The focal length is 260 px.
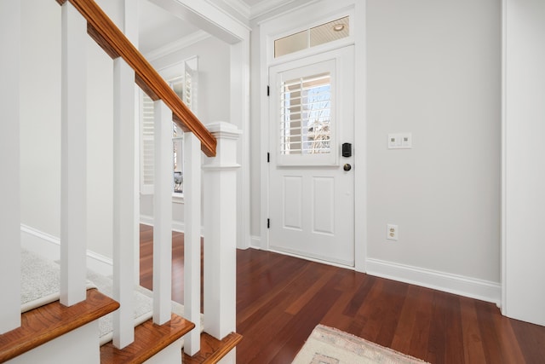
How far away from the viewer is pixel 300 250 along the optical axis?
274 cm

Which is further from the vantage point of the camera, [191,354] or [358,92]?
[358,92]

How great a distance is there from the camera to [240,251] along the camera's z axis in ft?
9.61

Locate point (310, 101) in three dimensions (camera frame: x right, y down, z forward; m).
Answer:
(0.38, -0.79, 2.62)

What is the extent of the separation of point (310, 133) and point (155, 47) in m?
2.93

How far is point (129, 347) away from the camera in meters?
0.80

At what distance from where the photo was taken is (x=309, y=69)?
2.61 meters

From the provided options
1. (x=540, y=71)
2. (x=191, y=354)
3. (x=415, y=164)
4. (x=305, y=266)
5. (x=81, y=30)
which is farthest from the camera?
(x=305, y=266)

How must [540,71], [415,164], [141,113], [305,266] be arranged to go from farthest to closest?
[141,113]
[305,266]
[415,164]
[540,71]

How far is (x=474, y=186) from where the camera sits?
1894mm

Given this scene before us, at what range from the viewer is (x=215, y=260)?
43.9 inches

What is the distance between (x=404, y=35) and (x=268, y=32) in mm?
1396

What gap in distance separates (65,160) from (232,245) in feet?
2.32

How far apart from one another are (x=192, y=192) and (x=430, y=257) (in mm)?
1944

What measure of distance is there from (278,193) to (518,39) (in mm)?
2134

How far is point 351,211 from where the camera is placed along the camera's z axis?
2418 millimetres

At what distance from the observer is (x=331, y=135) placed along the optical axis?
2.50 meters

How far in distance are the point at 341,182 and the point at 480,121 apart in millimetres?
1107

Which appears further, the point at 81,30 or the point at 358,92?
the point at 358,92

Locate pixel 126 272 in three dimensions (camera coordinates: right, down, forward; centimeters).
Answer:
(-44, 27, 79)

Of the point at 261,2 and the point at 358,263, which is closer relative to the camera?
the point at 358,263

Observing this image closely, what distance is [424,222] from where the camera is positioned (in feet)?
6.82

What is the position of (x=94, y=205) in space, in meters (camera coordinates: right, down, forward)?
(-1.32, 0.17, 1.96)
